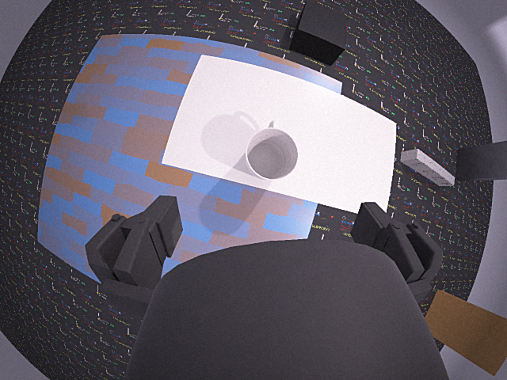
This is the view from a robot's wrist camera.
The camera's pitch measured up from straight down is 6 degrees.
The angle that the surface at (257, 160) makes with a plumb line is 90 degrees.
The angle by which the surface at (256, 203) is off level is 0 degrees.
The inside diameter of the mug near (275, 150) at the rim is 9.3 centimeters.
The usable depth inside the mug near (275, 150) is 10.1 centimeters.
